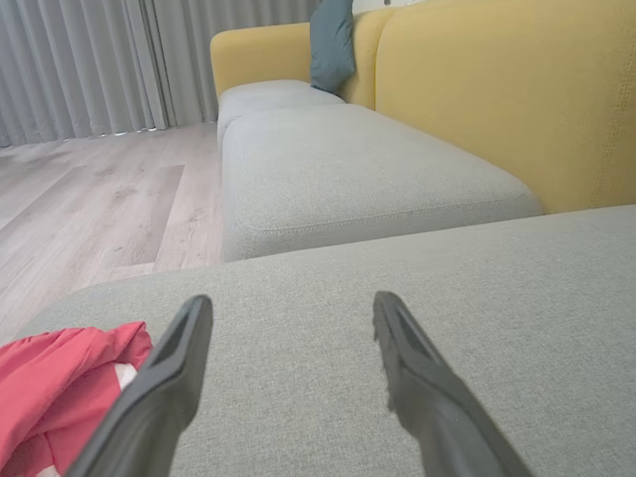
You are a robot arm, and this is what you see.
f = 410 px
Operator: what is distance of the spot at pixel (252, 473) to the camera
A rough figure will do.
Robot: That's 24 centimetres.
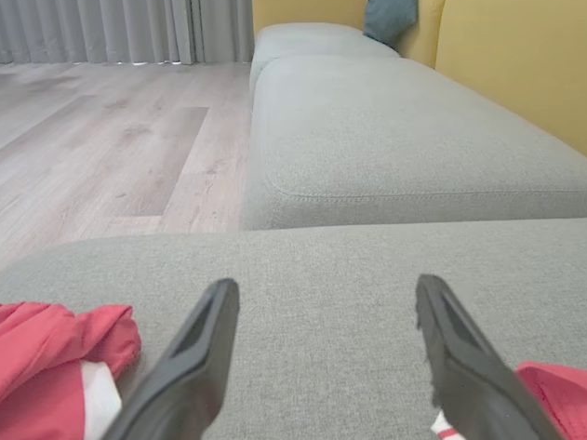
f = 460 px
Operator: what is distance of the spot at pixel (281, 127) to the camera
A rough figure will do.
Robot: That's 83 centimetres.
